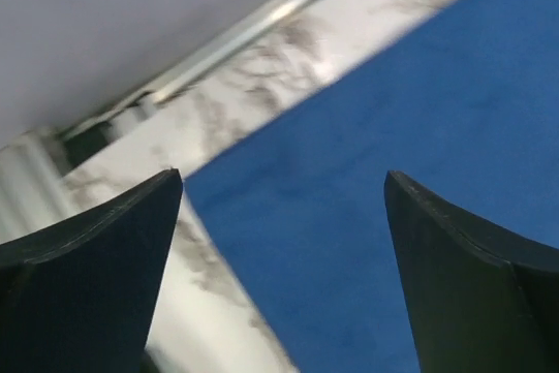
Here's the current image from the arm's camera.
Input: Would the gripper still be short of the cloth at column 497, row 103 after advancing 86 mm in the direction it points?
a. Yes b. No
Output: a
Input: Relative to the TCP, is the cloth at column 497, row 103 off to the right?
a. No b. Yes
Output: b
